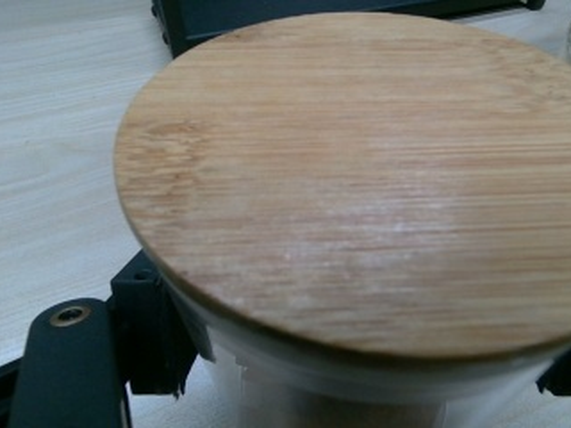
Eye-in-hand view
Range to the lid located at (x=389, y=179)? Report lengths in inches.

1.8 inches

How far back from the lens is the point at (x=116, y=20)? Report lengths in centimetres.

31.8 centimetres

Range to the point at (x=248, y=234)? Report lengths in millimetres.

43 millimetres

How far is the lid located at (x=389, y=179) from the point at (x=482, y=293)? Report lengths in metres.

0.017 metres

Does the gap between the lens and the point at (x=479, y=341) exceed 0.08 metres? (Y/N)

N

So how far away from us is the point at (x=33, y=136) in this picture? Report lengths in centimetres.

20.9 centimetres

